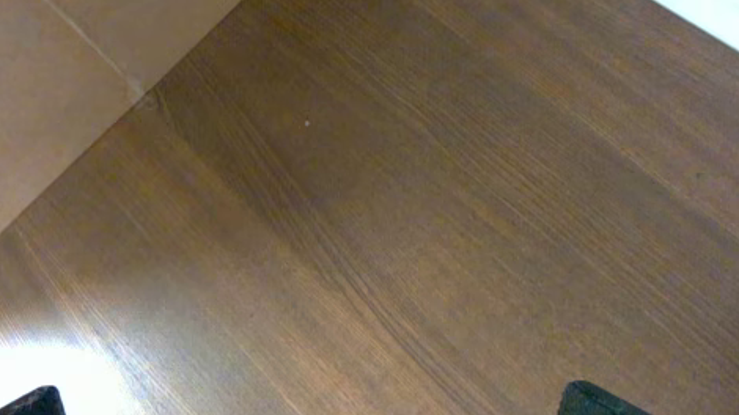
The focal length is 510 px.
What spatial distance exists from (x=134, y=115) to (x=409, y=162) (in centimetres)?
31.0

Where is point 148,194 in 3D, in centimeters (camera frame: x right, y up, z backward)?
(-23.6, 1.4, -52.4)

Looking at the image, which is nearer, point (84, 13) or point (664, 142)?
point (84, 13)

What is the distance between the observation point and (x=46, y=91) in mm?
459

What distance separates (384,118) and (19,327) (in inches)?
17.27

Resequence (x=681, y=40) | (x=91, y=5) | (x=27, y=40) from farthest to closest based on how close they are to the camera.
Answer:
(x=681, y=40), (x=91, y=5), (x=27, y=40)

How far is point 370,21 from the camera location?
56.1cm

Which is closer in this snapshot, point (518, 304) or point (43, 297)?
point (518, 304)

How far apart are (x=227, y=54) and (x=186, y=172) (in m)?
0.143

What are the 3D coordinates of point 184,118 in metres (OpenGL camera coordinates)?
(-0.203, 0.097, -0.546)

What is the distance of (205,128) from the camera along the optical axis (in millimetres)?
541

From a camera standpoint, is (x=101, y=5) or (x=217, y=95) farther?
(x=217, y=95)

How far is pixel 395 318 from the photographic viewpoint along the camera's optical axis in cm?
46.7

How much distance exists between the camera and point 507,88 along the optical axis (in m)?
0.524

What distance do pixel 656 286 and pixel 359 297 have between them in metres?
0.256

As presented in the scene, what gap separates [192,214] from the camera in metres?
0.513

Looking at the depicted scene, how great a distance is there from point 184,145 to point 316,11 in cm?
20.7

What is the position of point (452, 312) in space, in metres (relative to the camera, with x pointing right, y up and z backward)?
(0.073, -0.095, -0.465)

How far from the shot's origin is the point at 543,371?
1.459 feet

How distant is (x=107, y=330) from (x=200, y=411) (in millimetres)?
128

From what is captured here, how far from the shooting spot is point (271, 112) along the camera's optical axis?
1.768ft

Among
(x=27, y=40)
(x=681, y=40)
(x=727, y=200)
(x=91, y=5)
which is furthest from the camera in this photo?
(x=681, y=40)

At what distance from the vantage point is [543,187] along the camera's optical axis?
49.2cm
